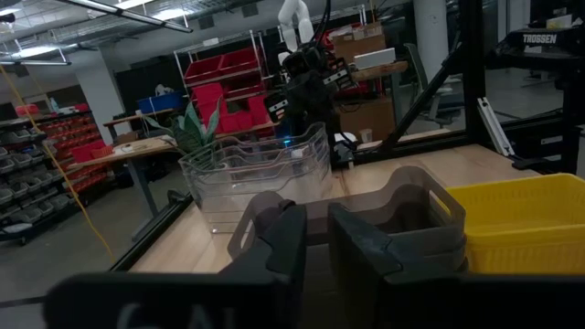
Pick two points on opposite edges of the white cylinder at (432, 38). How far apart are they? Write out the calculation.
True size ≈ 37.4 cm
Edges: (418, 40), (447, 38)
Apparent size = √((447 − 418)² + (40 − 38)²) = 29 px
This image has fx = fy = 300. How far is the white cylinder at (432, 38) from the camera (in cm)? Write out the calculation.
Depth = focal length × true size ÷ apparent size = 300 × 37.4 ÷ 29 = 386.9 cm
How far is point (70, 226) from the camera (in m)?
3.384
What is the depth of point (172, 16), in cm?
447.2
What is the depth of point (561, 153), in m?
0.689
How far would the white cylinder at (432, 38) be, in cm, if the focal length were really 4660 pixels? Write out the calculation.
Depth = focal length × true size ÷ apparent size = 4660 × 37.4 ÷ 29 = 6009.8 cm
